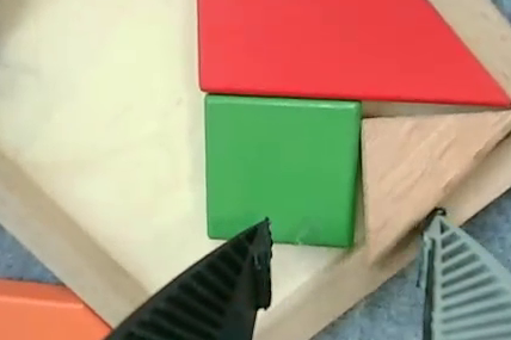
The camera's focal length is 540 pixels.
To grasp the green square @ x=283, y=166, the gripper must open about 36 mm.
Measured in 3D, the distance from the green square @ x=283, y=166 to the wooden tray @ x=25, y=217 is 68 mm.
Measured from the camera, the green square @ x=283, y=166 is 125 mm away.
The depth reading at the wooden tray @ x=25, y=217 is 137 mm.
